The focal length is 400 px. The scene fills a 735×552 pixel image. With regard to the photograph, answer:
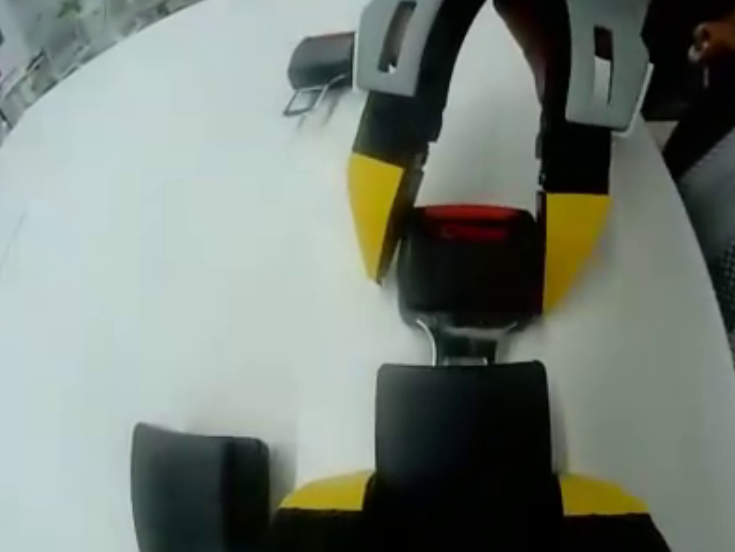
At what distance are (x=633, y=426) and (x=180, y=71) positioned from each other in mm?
435

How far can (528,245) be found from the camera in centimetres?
12.9

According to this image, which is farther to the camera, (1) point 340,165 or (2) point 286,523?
(1) point 340,165

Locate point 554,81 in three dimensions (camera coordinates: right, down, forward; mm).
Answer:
(57, -65, 107)

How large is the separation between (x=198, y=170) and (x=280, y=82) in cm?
8.9

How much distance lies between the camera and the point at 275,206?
19.5cm

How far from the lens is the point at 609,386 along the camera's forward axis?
0.120 metres

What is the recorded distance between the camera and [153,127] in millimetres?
273

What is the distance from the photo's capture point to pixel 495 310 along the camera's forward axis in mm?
128

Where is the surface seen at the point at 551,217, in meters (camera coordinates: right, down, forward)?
(0.058, -0.019, 0.117)

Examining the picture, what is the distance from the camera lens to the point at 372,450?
129mm

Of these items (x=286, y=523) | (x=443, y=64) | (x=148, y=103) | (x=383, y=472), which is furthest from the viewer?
(x=148, y=103)

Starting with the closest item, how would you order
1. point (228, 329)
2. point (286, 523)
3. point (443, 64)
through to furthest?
point (286, 523) → point (443, 64) → point (228, 329)

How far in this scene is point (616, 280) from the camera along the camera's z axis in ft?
0.457

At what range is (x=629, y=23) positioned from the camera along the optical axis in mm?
84

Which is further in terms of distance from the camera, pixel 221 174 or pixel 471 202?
pixel 221 174

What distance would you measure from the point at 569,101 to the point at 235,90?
0.248 metres

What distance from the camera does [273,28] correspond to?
12.76 inches

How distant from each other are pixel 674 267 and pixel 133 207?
11.99 inches

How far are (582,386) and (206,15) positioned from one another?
0.589 m

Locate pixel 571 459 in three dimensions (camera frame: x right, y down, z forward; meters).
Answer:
(0.066, 0.063, 0.111)

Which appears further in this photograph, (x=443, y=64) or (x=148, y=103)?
(x=148, y=103)

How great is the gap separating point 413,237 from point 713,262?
15.1 cm
